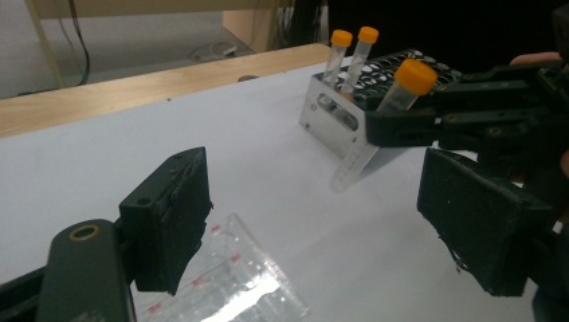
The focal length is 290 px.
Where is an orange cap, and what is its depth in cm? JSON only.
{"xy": [415, 75], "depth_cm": 15.7}
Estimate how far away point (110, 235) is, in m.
0.062
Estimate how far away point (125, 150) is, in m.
0.306
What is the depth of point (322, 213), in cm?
29.6
